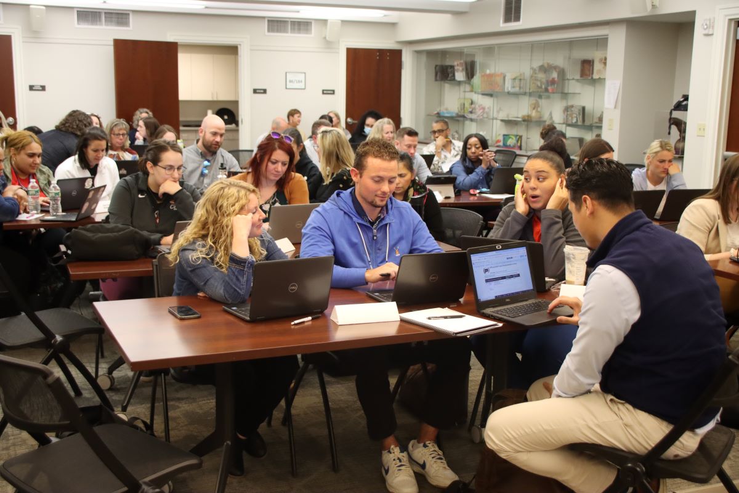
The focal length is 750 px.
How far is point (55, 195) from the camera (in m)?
4.977
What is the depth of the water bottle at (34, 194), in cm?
501.6
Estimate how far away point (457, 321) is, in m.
2.627
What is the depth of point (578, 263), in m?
3.111
